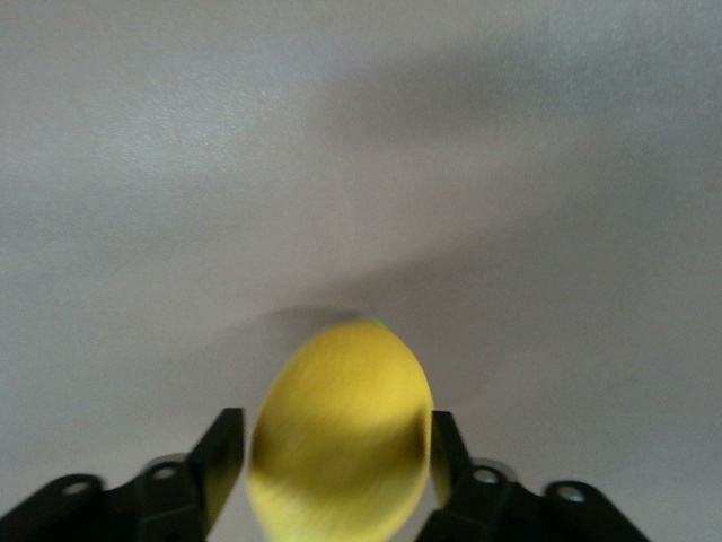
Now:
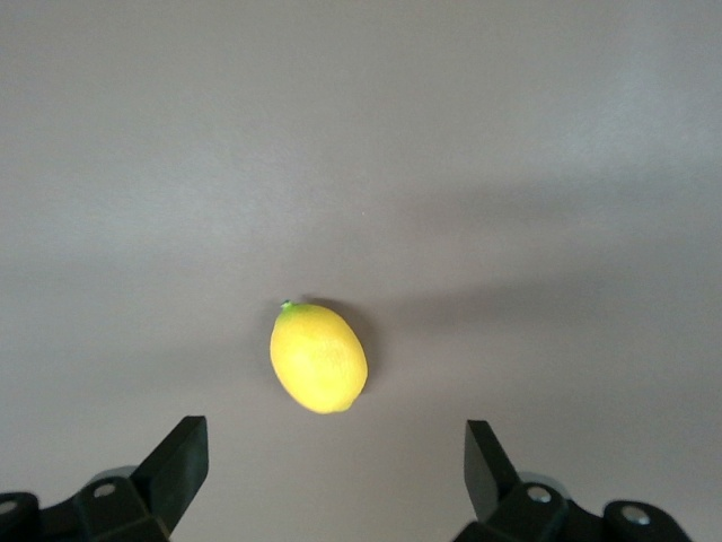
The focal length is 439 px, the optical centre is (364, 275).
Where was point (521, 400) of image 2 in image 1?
[565, 386]
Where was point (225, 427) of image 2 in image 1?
[102, 464]
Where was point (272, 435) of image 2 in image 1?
hidden
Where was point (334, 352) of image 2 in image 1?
moved
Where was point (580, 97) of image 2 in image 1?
out of view
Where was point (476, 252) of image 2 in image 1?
[481, 143]
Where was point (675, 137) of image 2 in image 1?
out of view
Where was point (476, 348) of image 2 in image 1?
[489, 312]
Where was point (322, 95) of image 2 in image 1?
out of view
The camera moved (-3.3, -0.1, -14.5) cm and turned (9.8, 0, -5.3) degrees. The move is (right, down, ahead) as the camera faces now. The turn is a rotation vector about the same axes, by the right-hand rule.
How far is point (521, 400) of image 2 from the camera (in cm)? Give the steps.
Same point in image 1: (565, 386)
Lens distortion: small
Without the rotation = (565, 386) rotated by (-9.8, 0, 5.3) degrees = (563, 490)
Parallax in y = 490 - 400 = 90 px
Pixels from centre = 490 - 275 = 215 px
Depth = (focal length · move down - pixels from centre · move ahead) / parallax = (439 · (-0.1) - 215 · (-14.5)) / 90 = (-43.9 - (-3117.5)) / 90 = 3073.6 / 90 = 34.2 cm
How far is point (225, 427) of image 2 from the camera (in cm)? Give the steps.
Same point in image 1: (102, 464)
Lens distortion: small
Without the rotation = (102, 464) rotated by (-9.8, 0, 5.3) degrees = (57, 532)
Parallax in x = 57 - 225 = -168 px
Pixels from centre = 57 - 364 = -307 px
Depth = (focal length · move right - pixels from centre · move ahead) / parallax = (439 · (-3.3) - (-307) · (-14.5)) / (-168) = (-1448.7 - 4451.5) / (-168) = -5900.2 / (-168) = 35.1 cm
